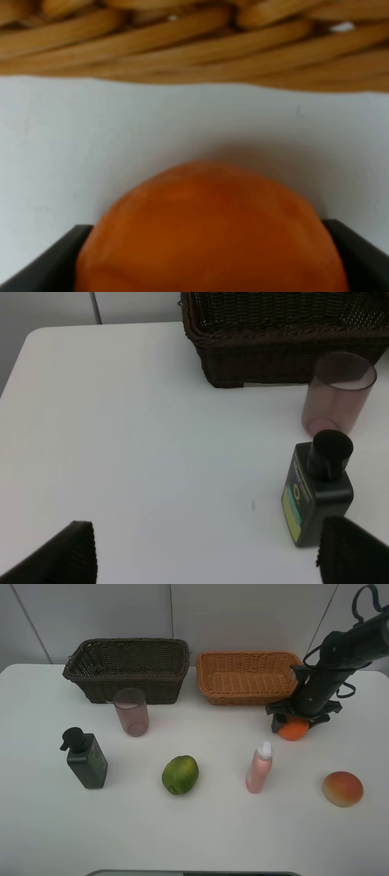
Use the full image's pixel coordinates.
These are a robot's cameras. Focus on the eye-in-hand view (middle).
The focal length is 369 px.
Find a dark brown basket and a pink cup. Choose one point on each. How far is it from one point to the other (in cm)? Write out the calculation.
Dark brown basket: pixel (285, 346), depth ≈ 47.7 cm
Pink cup: pixel (337, 392), depth ≈ 40.8 cm
Offset across the image ≈ 7.7 cm
Depth offset = 47.7 - 40.8 = 6.9 cm
Straight-line distance = √(offset across the image² + depth offset²) = √(7.7² + 6.9²) = 10.3 cm
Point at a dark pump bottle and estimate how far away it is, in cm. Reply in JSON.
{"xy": [318, 495], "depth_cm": 31.3}
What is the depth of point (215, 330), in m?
0.630
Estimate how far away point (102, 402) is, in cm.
53.4
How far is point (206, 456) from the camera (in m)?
0.466
